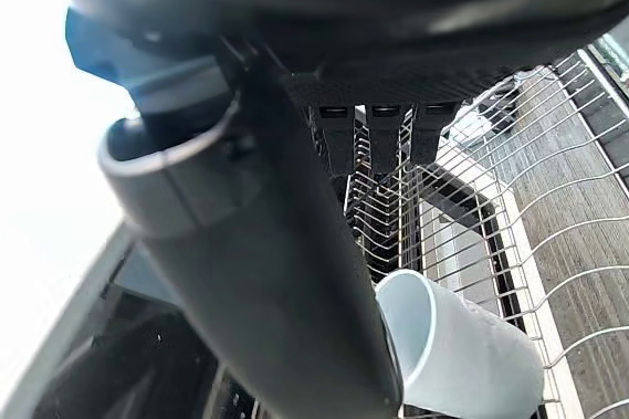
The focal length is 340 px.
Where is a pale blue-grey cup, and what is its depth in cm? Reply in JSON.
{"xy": [464, 348], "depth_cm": 20.3}
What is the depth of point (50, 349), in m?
0.209
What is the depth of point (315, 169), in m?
0.059
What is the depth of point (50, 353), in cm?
20.9
